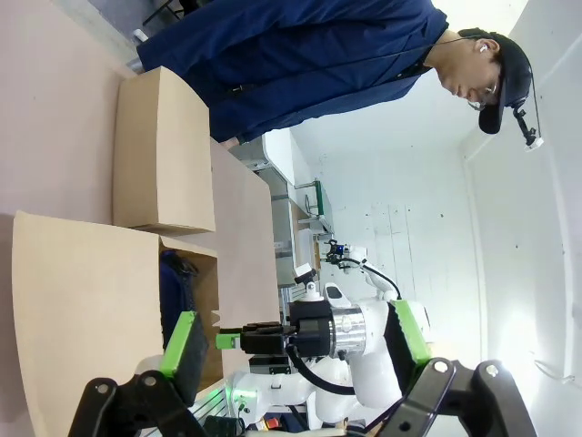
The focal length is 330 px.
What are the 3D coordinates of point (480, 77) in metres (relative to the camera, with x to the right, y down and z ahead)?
(0.435, -0.334, 0.618)

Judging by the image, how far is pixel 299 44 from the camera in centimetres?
64.5

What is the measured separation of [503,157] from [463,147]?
2.807 ft

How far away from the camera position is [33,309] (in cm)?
23.4

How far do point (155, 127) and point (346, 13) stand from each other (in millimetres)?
455

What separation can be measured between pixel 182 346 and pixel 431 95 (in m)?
3.13

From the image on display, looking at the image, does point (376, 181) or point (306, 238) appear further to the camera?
point (376, 181)

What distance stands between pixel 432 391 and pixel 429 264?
378.3 cm

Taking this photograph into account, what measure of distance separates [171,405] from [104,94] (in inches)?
18.89

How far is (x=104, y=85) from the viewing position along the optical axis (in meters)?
0.41

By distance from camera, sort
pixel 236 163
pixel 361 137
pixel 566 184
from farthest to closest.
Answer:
pixel 361 137 > pixel 566 184 > pixel 236 163

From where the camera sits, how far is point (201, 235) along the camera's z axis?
695 millimetres

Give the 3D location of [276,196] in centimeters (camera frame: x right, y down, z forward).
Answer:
(-8.6, -16.8, 203.3)

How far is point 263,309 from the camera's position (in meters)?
1.03

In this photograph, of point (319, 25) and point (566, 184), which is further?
point (566, 184)

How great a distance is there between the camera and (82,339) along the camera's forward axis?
27.8 cm

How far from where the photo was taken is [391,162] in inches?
146.23

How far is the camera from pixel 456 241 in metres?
3.47

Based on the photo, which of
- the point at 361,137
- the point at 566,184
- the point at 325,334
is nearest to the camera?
the point at 325,334

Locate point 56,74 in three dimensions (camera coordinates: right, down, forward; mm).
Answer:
(-301, -192, 317)

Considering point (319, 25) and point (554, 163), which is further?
point (554, 163)

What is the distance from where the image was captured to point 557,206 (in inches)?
76.23

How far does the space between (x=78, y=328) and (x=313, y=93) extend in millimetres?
676
